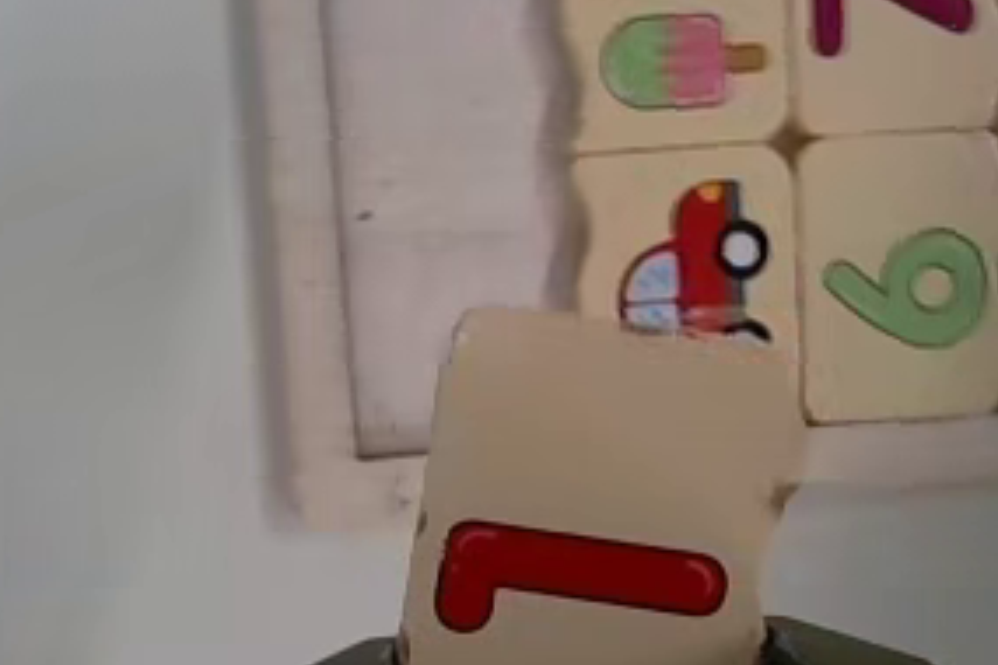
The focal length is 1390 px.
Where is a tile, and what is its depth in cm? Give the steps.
Location: (908, 215)
Edges: (903, 138), (910, 418)
Size in pixels = sqrt((910 - 903)^2 + (418 - 138)^2) = 280 px
Real size ≈ 3.5 cm
Depth = focal length * real size / size in pixels = 1390 * 3.5 / 280 = 17.4 cm
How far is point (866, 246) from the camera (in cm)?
17.5
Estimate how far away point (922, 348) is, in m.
0.178
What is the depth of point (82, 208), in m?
0.168
